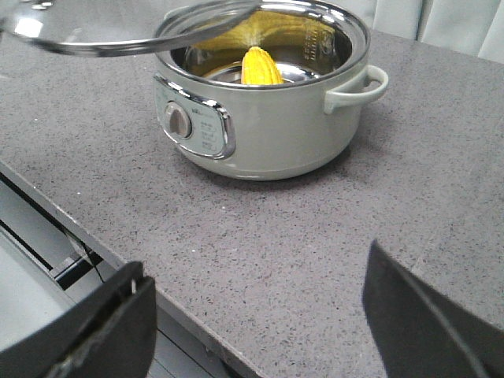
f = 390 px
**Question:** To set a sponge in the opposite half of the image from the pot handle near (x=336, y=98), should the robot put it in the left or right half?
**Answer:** Left.

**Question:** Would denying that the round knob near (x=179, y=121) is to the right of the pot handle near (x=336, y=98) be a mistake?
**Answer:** No.

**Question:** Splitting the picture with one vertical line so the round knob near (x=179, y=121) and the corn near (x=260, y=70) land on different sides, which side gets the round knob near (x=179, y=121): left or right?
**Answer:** Left.

